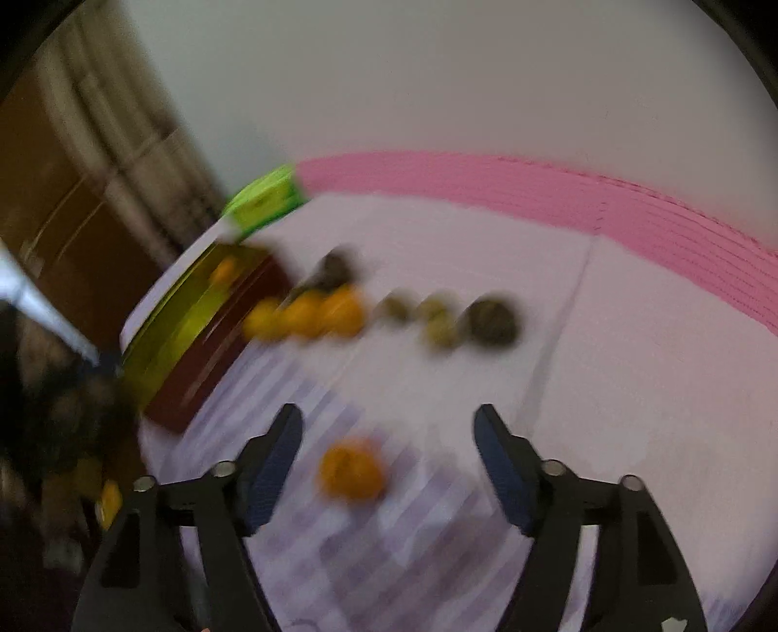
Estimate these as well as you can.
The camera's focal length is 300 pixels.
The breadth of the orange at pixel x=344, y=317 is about 35 mm.
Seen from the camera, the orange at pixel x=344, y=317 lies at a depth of 226 mm.
